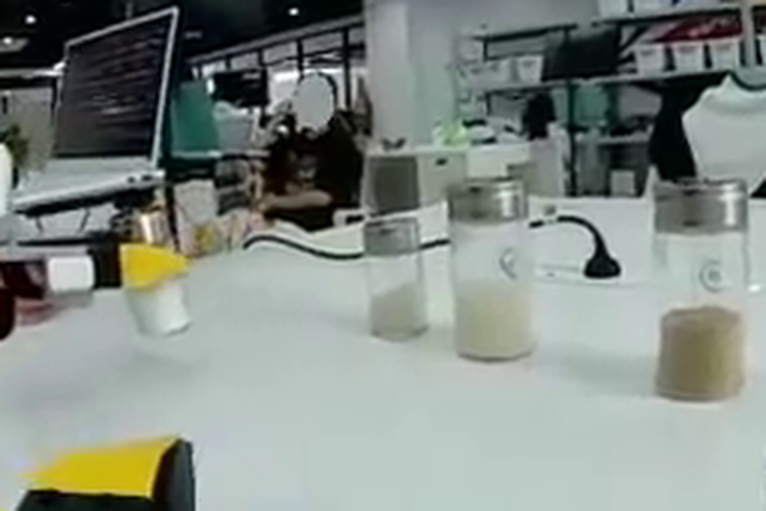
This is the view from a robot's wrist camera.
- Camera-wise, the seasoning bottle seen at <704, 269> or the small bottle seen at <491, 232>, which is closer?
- The seasoning bottle
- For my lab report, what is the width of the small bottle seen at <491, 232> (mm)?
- About 52 mm
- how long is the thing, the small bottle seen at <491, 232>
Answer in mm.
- About 120 mm
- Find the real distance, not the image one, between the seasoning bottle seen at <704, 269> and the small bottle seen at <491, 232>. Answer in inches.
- About 5.7 in
